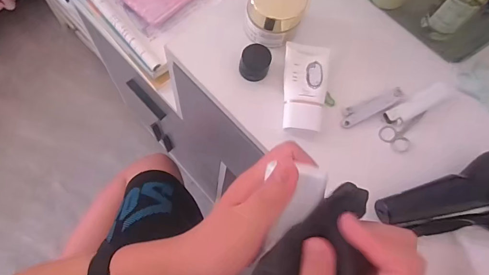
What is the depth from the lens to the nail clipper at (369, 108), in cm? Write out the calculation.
Edges: (341, 122), (403, 92)
Physical span across the view ≈ 7.7 cm
Span in the image = sqrt((403 - 341)^2 + (122 - 92)^2) = 69 px
Focal length ≈ 330 px
Depth = focal length * physical span / span in the image = 330 * 7.7 / 69 = 36.8 cm
